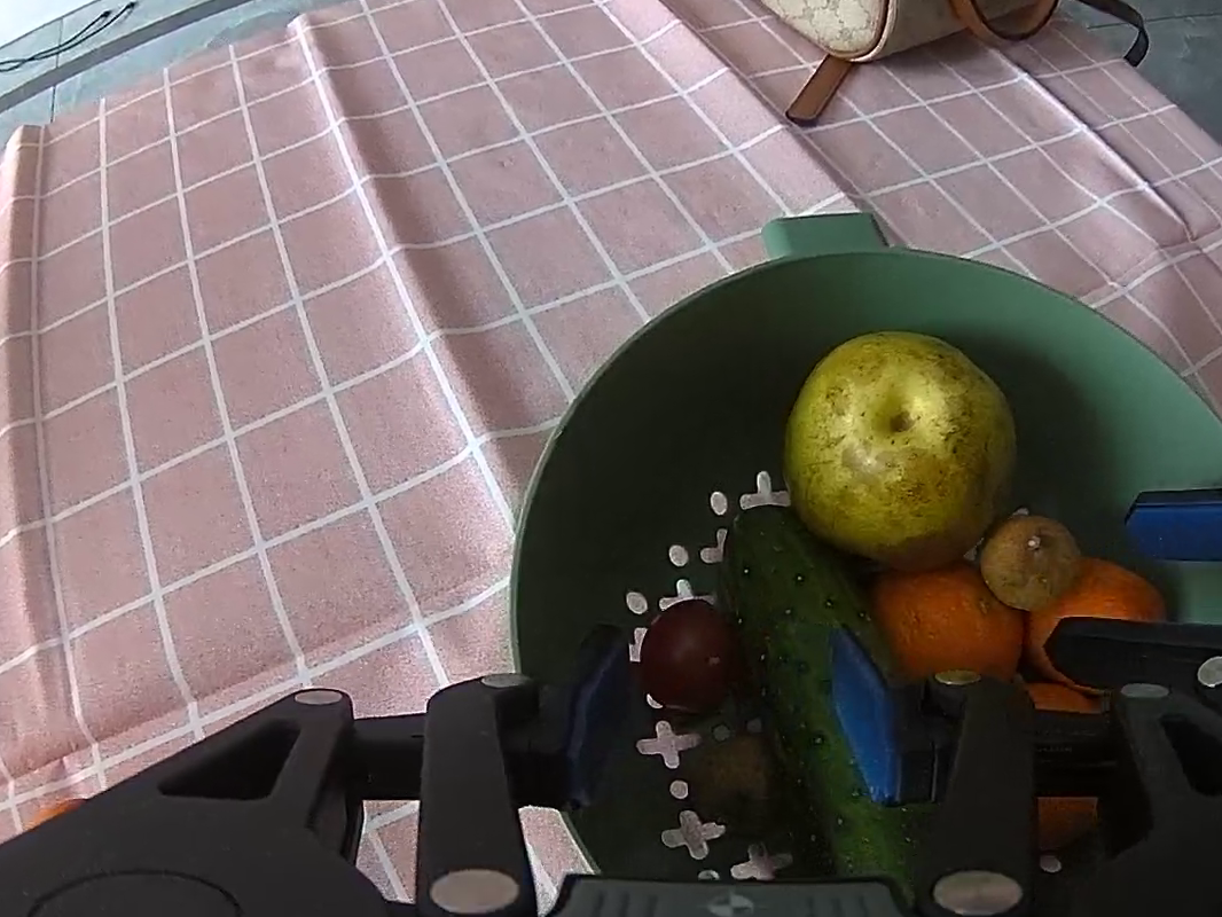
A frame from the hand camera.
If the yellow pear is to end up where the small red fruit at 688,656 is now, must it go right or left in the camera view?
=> left
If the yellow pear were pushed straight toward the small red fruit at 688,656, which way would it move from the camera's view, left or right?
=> left
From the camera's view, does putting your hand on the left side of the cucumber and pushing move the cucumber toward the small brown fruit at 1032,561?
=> yes
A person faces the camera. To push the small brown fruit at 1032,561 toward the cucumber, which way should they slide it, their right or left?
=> right
